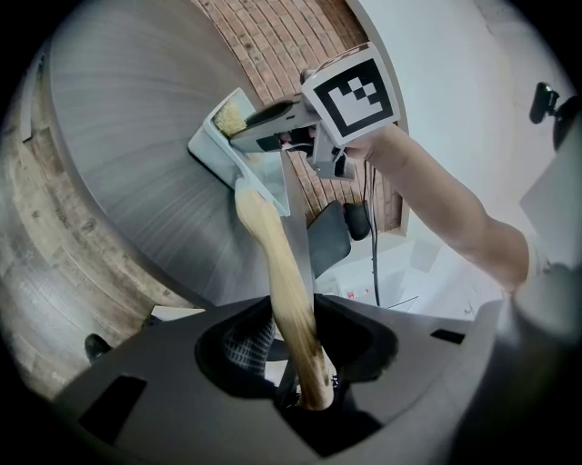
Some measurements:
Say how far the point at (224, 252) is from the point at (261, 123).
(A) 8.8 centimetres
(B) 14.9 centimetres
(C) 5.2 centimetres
(B) 14.9 centimetres

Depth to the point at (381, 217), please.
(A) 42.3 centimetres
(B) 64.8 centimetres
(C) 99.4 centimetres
(C) 99.4 centimetres

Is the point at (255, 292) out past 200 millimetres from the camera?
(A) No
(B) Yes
(A) No

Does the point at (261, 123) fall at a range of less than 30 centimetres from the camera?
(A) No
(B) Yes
(B) Yes

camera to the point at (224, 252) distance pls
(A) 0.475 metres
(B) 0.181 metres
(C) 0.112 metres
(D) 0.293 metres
(C) 0.112 metres

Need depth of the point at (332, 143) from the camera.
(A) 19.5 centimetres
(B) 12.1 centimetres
(B) 12.1 centimetres

